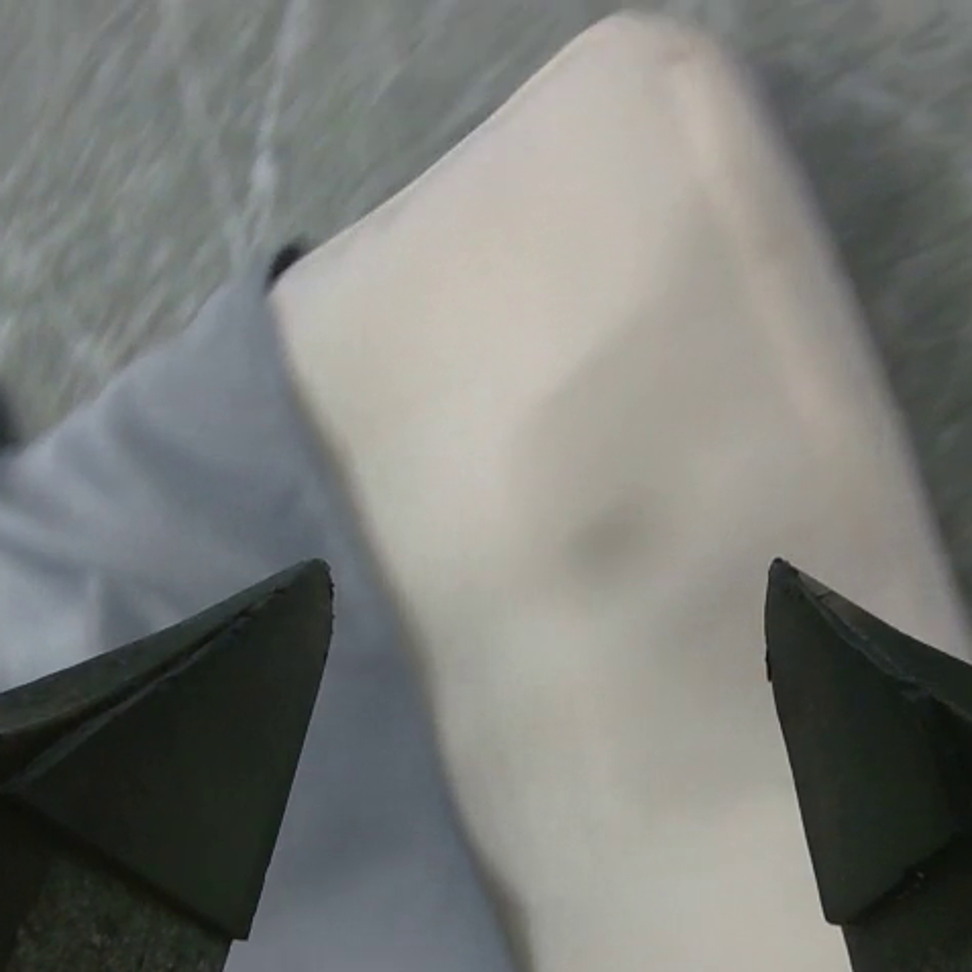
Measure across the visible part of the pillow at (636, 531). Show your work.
Actual size ≈ 13.0 cm
Opposite edges: (408, 618), (901, 430)
Size in the image = √((901 - 408)² + (618 - 430)²) = 528 px
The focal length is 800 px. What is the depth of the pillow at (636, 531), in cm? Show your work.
Distance = focal length × actual size / size in the image = 800 × 13.0 / 528 = 19.7 cm
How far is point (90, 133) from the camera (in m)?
0.414
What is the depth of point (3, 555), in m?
0.295
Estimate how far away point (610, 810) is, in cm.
19.2
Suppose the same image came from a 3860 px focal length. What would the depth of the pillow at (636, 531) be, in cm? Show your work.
Distance = focal length × actual size / size in the image = 3860 × 13.0 / 528 = 95.0 cm
